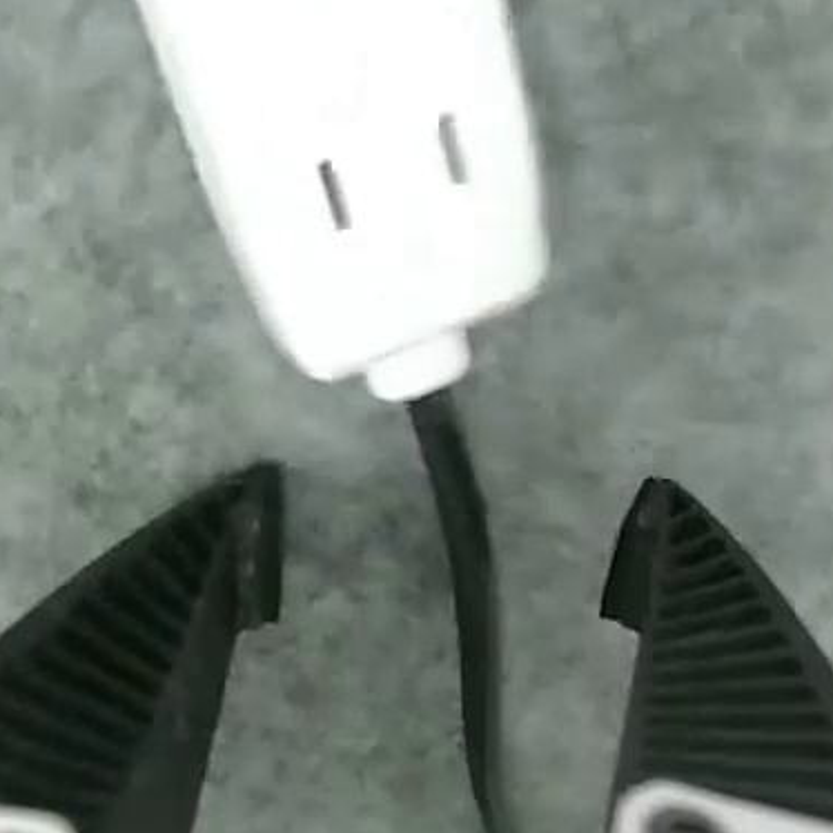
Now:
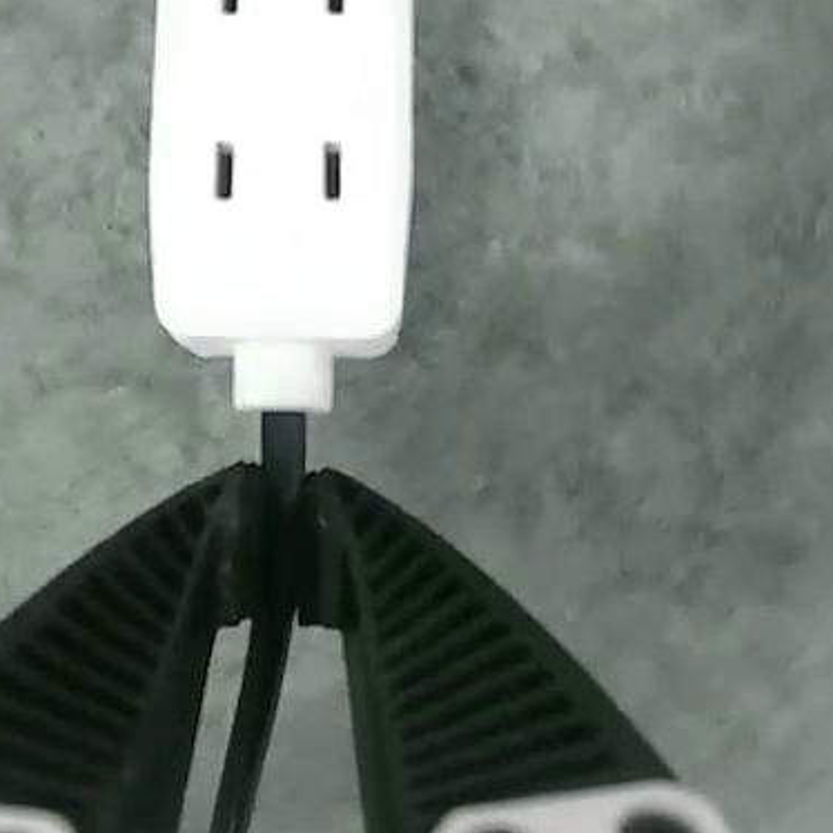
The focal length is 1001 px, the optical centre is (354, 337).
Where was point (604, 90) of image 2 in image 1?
[639, 327]
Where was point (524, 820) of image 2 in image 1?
on the gripper
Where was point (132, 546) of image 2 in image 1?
on the gripper
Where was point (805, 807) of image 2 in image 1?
out of view
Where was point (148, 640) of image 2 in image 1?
on the gripper
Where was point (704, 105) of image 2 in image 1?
[734, 370]
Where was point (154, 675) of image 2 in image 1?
on the gripper
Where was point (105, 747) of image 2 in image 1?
on the gripper
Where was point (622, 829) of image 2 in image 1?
on the gripper
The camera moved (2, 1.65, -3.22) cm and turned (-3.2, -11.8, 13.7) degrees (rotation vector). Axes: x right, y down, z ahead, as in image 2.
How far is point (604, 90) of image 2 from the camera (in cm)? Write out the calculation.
Match in image 1: (639, 327)
Lens distortion: small
Corrected for the turn = (639, 327) rotated by (3.2, 11.8, -13.7) degrees = (860, 169)
Disparity in x = 860 − 604 = 256 px
Pixels from centre = 860 − 354 = 506 px
Depth = (focal length × move right − pixels from centre × move ahead) ÷ disparity = (1001 × 2 − 506 × (-3.22)) ÷ 256 = (2002 − (-1629.32)) ÷ 256 = 3631.32 ÷ 256 = 14.2 cm
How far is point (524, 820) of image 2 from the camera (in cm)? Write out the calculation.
Match in image 1: it moves with the camera, so can't triangulate
Depth by eye ≈ 7.4 cm
